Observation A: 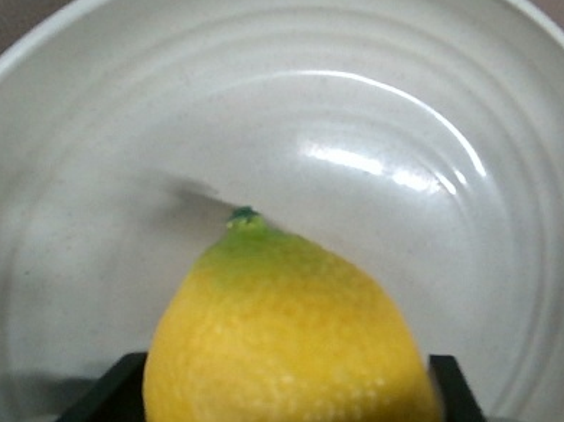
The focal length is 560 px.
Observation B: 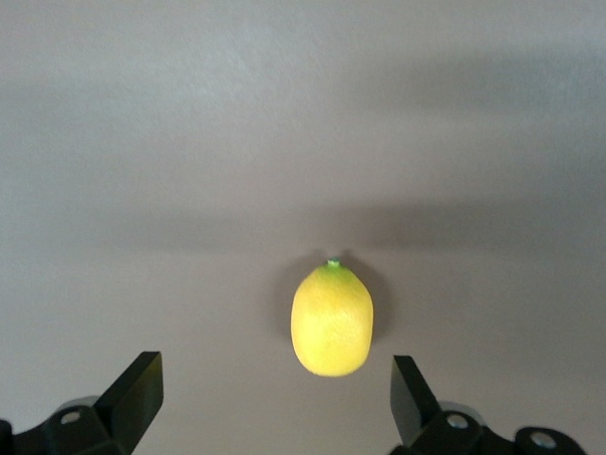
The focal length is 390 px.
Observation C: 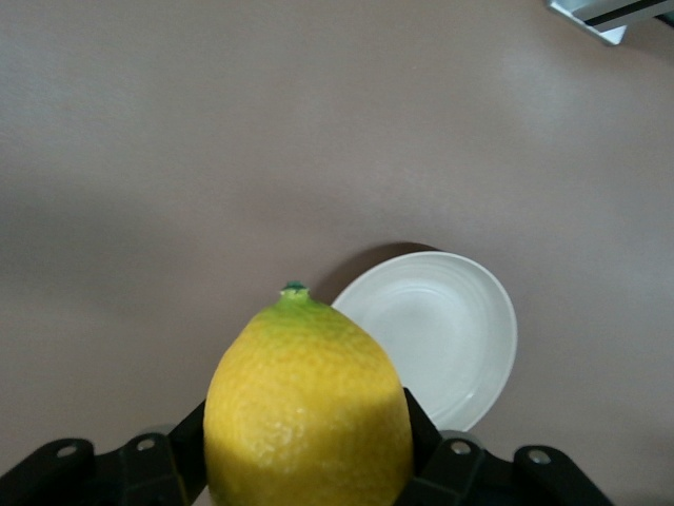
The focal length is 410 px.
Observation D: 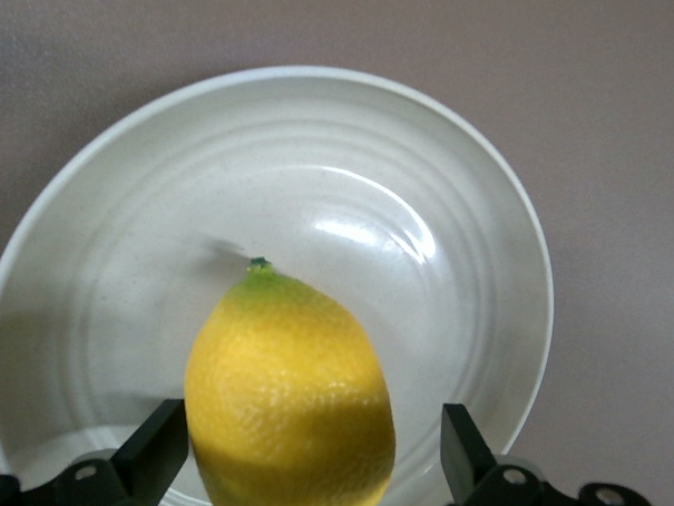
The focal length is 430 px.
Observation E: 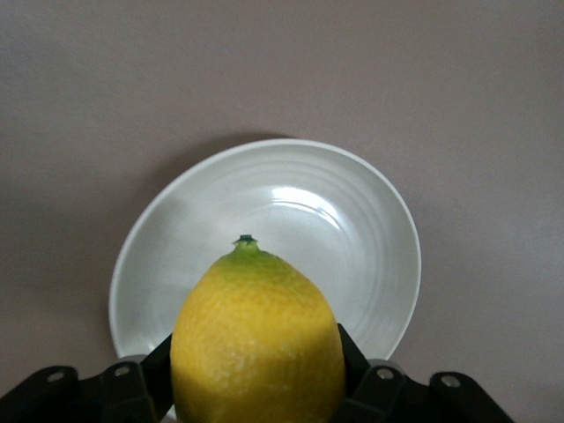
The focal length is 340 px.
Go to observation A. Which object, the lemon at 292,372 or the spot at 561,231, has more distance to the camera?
spot at 561,231
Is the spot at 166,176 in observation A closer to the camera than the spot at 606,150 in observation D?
yes
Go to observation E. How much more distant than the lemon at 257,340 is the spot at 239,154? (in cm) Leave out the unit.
7.7
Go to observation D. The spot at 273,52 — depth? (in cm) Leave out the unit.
14.7
